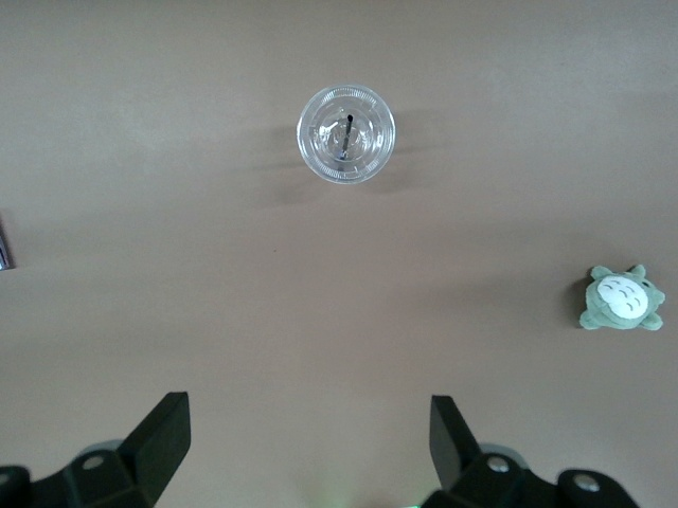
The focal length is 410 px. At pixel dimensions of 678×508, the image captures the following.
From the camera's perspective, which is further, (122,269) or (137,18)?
(122,269)

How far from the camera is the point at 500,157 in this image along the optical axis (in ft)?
1.818

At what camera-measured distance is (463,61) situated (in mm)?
528

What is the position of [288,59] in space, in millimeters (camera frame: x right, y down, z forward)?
(-68, -253, 527)

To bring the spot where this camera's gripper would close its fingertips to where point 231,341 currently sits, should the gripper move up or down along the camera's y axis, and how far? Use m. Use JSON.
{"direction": "down", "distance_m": 0.068}

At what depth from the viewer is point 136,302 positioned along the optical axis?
59.8 cm

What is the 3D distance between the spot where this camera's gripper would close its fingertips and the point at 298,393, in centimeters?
49.5

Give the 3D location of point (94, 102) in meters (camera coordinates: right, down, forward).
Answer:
(-0.327, -0.203, 0.537)

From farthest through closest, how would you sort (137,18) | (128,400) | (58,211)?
1. (128,400)
2. (58,211)
3. (137,18)

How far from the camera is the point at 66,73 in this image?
0.530m

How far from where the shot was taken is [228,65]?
0.528 metres

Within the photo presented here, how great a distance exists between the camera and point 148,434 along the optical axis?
4.71 inches

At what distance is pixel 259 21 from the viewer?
0.517m

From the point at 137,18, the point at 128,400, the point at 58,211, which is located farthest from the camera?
the point at 128,400

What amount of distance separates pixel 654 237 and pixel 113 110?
768 millimetres

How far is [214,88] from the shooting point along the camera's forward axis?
0.534 metres

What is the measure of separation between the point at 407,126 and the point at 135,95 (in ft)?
1.187

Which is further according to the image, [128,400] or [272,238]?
[128,400]

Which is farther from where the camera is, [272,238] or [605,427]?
[605,427]

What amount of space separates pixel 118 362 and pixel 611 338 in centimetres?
74.8

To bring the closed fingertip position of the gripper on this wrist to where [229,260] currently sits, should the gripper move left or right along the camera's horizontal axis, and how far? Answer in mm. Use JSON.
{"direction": "left", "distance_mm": 149}

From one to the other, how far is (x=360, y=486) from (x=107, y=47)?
74.3 centimetres

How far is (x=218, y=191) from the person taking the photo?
22.15 inches

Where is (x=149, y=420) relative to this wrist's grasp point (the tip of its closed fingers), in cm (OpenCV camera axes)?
(-4.9, -0.8, -3.7)

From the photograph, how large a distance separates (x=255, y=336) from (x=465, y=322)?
312mm

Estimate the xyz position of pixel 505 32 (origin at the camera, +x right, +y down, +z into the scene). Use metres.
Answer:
(0.210, -0.286, 0.520)

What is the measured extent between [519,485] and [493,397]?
1.945 feet
